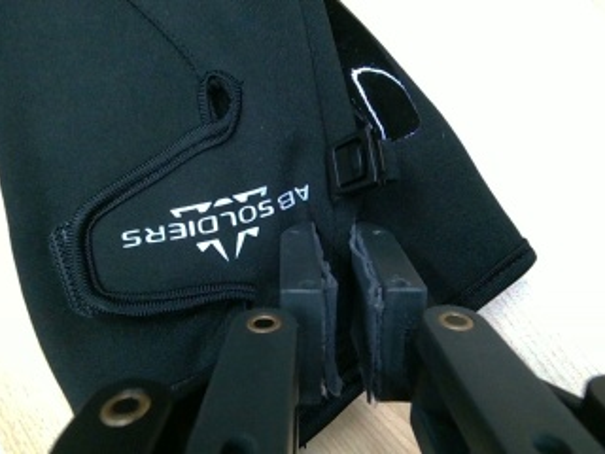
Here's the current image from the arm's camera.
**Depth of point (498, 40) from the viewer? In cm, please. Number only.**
12.6

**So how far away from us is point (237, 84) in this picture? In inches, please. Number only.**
4.5

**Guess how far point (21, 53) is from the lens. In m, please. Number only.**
0.126

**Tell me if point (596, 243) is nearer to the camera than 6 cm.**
No

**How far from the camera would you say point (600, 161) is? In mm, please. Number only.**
117

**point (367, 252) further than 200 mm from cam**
No

